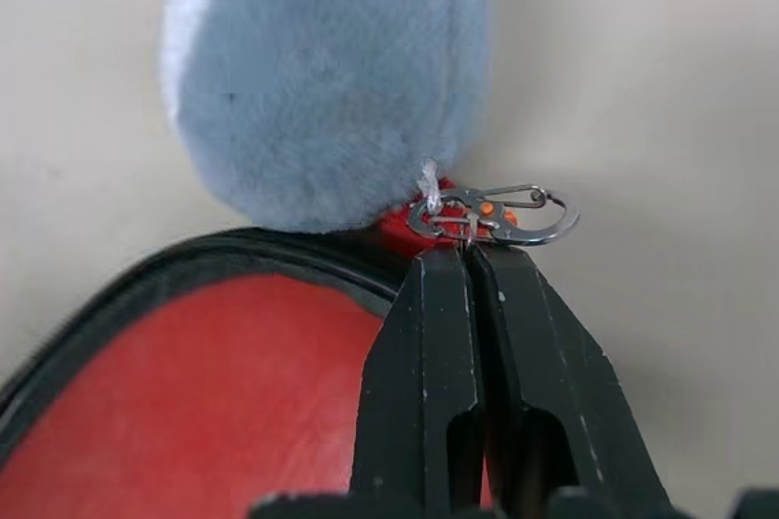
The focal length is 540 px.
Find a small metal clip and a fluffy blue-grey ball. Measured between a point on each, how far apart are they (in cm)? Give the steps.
Small metal clip: pixel (482, 212), depth ≈ 9.5 cm
Fluffy blue-grey ball: pixel (325, 41), depth ≈ 9.4 cm
Offset in the image plane ≈ 4.1 cm
Depth offset = 9.5 - 9.4 = 0.1 cm
Straight-line distance = √(offset in the image plane² + depth offset²) = √(4.1² + 0.1²) = 4.1 cm
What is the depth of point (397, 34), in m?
0.094
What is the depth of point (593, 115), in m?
0.126
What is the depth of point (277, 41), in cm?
9.4
